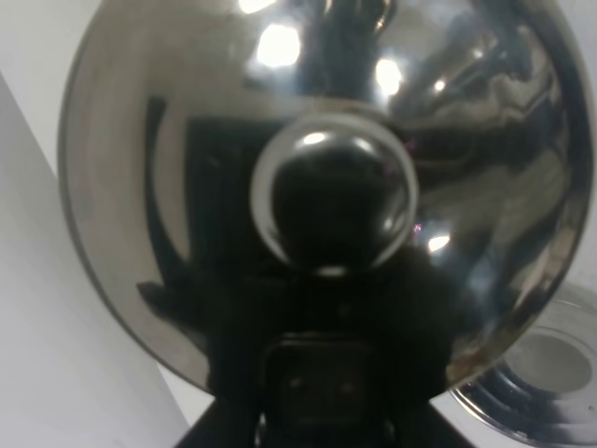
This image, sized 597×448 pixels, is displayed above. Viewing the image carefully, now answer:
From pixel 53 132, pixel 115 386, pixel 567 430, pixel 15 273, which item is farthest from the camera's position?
pixel 115 386

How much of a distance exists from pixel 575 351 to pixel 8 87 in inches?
12.74

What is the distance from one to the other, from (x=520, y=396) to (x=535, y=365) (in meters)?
0.022

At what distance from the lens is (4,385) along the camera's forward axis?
0.393 m

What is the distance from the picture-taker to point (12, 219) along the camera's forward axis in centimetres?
38.5

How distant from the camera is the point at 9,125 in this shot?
371 mm

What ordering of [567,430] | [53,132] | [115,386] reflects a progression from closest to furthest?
[567,430]
[53,132]
[115,386]

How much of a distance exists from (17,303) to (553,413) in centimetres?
34.1

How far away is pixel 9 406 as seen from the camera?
398mm

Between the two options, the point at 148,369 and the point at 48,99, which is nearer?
the point at 48,99

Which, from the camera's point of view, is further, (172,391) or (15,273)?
(172,391)

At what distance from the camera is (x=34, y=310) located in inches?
16.02

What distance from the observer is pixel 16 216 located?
1.272 feet

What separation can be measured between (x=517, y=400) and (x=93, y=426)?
33.9 cm

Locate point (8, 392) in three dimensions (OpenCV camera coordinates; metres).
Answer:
(-0.204, 0.114, 0.396)

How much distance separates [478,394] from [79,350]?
0.308 metres

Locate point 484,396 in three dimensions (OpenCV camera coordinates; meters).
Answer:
(0.088, 0.082, 0.278)

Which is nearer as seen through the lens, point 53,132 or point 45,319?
point 53,132

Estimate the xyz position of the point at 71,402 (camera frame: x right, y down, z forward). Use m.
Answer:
(-0.179, 0.135, 0.440)

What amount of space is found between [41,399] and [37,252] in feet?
0.360

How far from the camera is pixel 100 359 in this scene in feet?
1.513

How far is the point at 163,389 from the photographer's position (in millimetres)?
512

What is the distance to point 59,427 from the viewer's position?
0.433 m
